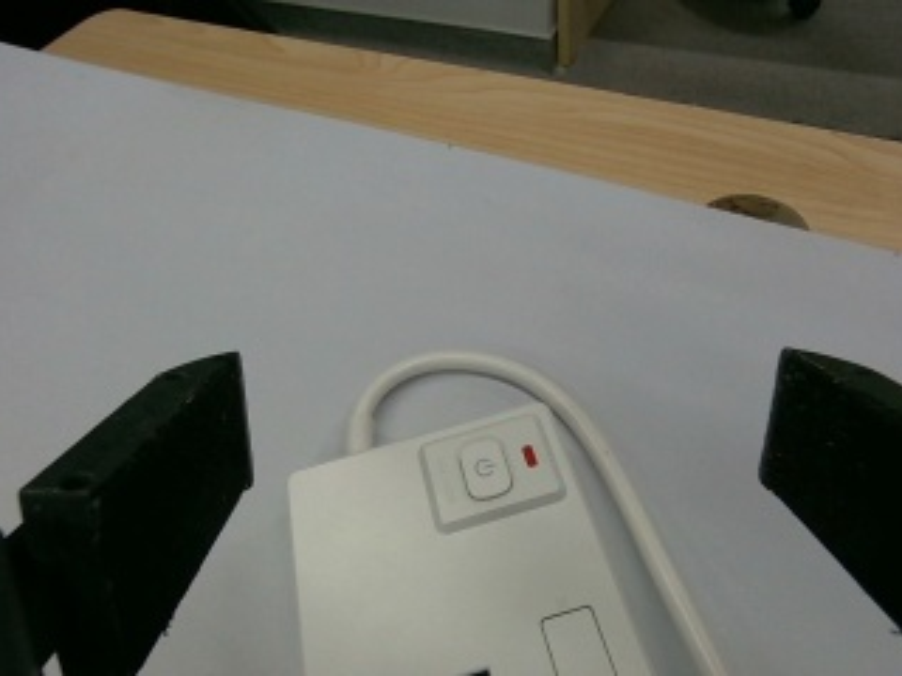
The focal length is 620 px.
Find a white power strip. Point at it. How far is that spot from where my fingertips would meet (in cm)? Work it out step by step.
Where the fingertips would meet: pixel (501, 373), depth ≈ 11.2 cm
White power strip: pixel (455, 584), depth ≈ 16.5 cm
Ahead = object depth - fingertip depth = 16.5 - 11.2 = 5.3 cm
Right of the fingertips ≈ -0.8 cm
Down from the fingertips ≈ 6.0 cm
Distance = √(ahead² + right² + down²) = √(5.3² + (-0.8)² + 6.0²) = 8.0 cm
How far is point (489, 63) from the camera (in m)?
1.469
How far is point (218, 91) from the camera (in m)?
0.412
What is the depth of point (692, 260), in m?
0.251
